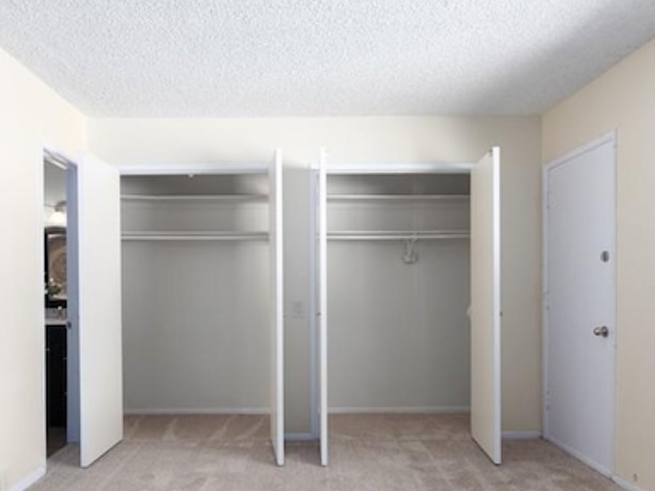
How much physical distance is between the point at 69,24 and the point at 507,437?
13.0 feet

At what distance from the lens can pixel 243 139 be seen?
13.2 ft

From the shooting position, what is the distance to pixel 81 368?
3.14 metres

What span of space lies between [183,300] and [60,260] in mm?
1190

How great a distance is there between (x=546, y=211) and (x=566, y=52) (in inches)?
51.9

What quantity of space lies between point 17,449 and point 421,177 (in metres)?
3.47

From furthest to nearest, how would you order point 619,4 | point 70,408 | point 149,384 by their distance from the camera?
point 149,384 > point 70,408 > point 619,4

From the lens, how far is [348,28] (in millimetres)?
2673

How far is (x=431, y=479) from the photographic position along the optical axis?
2977mm

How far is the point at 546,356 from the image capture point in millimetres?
3901

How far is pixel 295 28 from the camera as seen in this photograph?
265cm

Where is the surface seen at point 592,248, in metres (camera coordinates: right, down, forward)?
(1.70, 0.04, 3.37)

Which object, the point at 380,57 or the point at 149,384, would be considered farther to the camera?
the point at 149,384

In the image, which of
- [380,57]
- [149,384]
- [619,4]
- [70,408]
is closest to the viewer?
[619,4]

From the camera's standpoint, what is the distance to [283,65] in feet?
10.1

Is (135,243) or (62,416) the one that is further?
(135,243)

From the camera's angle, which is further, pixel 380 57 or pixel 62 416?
pixel 62 416

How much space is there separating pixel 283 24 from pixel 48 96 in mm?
1754

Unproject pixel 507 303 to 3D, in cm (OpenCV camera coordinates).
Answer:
(139, 47, 400)

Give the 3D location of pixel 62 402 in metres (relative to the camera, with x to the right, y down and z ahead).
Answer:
(-2.23, 1.32, 4.01)

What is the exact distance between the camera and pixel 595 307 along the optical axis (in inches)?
130

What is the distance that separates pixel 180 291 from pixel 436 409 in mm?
2718

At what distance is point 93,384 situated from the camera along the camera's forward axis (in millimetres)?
3263
